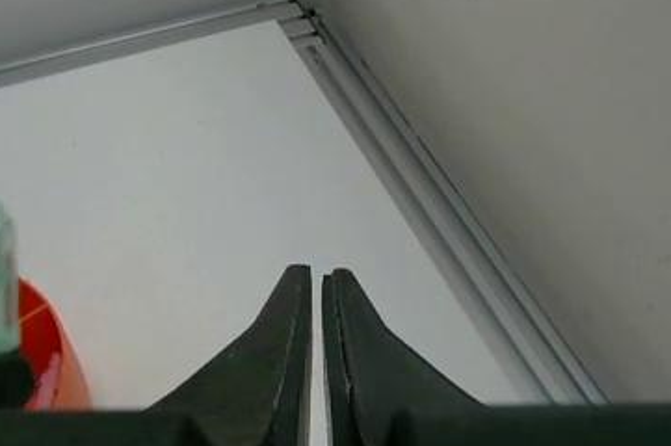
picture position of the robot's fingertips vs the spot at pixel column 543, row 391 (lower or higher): Higher
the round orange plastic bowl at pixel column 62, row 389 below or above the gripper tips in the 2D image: Below
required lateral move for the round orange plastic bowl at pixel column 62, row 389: Left
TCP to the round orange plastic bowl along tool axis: 77 mm
